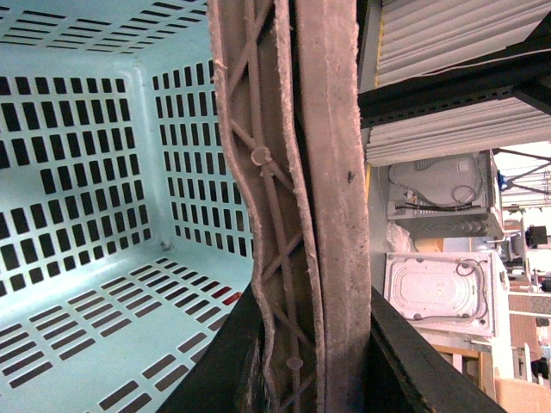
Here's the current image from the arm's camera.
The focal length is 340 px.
> How far is the paired handles at (318, 216) located from the spot at (105, 342)? No need to be exact.
Approximately 25 centimetres.
> camera to the paired handles at (318, 216) distance pls
No need to be exact.
Approximately 7 centimetres.
> Tell me the distance between the camera and the spot at (21, 365). No need to be exact.
Approximately 24 centimetres.
> What's the depth of the spot at (105, 342) in this frame? No need to be exact.
Approximately 26 centimetres.
> Let me know the depth of the spot at (142, 218). No need to be exact.
Approximately 36 centimetres.
> Determine whether the spot at (363, 334) is positioned at a distance of less than 9 centimetres from the camera. (yes/no)
Yes.
